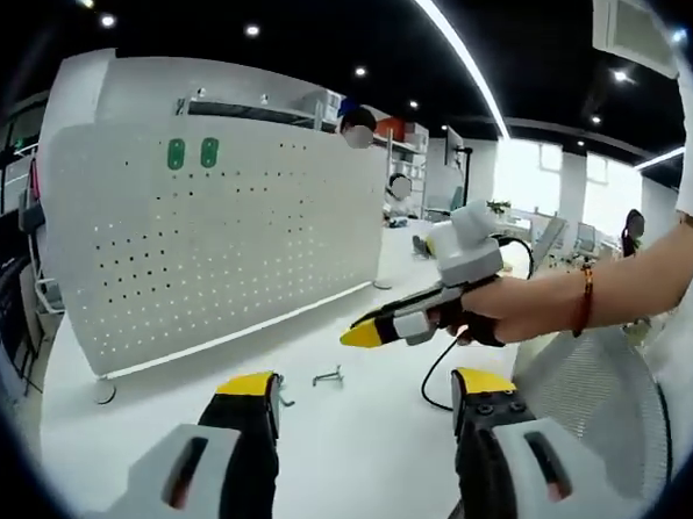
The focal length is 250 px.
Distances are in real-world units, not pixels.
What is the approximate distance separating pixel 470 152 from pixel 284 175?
2089 millimetres

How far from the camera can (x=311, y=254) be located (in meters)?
0.50

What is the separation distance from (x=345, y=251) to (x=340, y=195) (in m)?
0.13

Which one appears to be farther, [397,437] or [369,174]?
[369,174]

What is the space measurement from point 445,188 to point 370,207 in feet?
16.97

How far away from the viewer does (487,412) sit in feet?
0.21

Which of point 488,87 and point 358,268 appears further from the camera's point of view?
point 488,87

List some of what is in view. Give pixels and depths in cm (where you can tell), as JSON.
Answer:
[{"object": "white fan guard", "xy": [599, 381]}, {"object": "white table", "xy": [355, 462], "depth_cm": 19.6}, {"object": "black cable", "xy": [423, 384]}, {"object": "loose hooks", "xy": [328, 376], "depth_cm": 32.8}, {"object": "white perforated mounting plate", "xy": [215, 230], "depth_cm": 33.8}]

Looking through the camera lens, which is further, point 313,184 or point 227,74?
point 227,74

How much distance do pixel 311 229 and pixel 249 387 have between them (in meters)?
0.41

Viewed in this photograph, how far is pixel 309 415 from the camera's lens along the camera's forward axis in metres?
0.26

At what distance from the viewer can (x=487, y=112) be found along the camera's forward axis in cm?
378.3

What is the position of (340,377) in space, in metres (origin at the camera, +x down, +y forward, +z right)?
(0.167, 0.319, -0.011)

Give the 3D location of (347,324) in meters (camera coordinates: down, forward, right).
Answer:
(0.129, 0.478, 0.000)

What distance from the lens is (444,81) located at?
9.900ft

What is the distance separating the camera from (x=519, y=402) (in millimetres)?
65

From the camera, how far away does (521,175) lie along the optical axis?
4.27 meters

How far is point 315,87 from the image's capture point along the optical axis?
3.00 m
